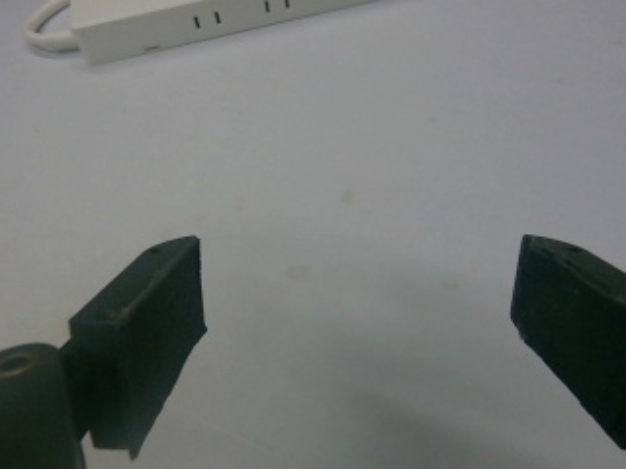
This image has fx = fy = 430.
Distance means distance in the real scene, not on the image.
Prompt: I want to know how far pixel (x=22, y=147) is from pixel (x=135, y=333).
Response: 0.211 metres.

Prompt: Measure the straight-line distance from pixel (x=355, y=135) to pixel (x=186, y=81).
Response: 0.109 metres.

Prompt: Is it the case that pixel (x=18, y=163) lies farther from the camera than pixel (x=135, y=333)? Answer yes or no.
Response: Yes.

Prompt: How far does pixel (x=22, y=147) lie from the point of view of this shot?
Response: 0.226 metres.

Prompt: How far does the camera sit from pixel (x=32, y=200)?
Response: 0.203 metres.

Prompt: From where this photo was taken, how far away is pixel (x=355, y=135)?
Response: 0.209 metres.

Prompt: Estimate the distance that separates pixel (x=169, y=129) and pixel (x=18, y=163).
Response: 0.078 metres.

Prompt: How far does pixel (x=186, y=81) lie from the point of view of this shot?
Response: 0.247 metres.

